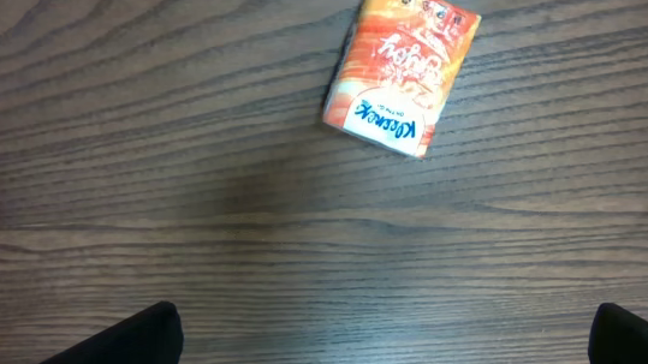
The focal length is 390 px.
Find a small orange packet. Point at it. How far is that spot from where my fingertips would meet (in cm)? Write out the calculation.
Where the fingertips would meet: pixel (374, 325), depth ≈ 9.5 cm
Small orange packet: pixel (408, 42), depth ≈ 17.9 cm
Ahead = object depth − fingertip depth = 17.9 − 9.5 = 8.4 cm
Right of the fingertips ≈ 1.5 cm
Down from the fingertips ≈ -10.0 cm
Straight-line distance = √(ahead² + right² + down²) = √(8.4² + 1.5² + (-10.0)²) = 13.1 cm
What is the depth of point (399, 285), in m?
0.231
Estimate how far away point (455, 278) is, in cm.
23.3
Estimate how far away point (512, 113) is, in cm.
21.9
